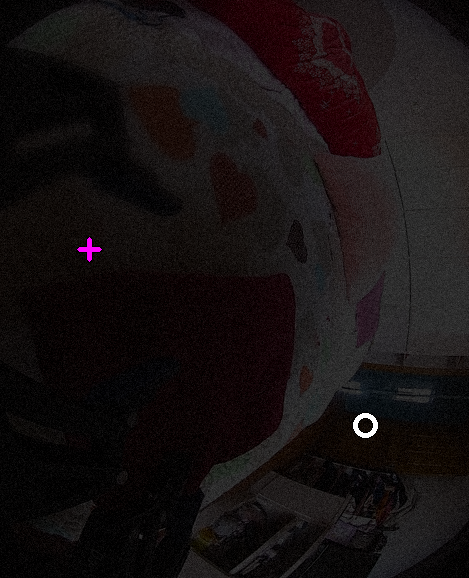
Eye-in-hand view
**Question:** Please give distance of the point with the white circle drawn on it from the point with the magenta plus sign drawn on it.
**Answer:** 320.8 centimetres

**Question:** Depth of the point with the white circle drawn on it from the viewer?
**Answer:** 206.3 centimetres

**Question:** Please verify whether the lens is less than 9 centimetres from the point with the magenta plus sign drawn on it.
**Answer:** No

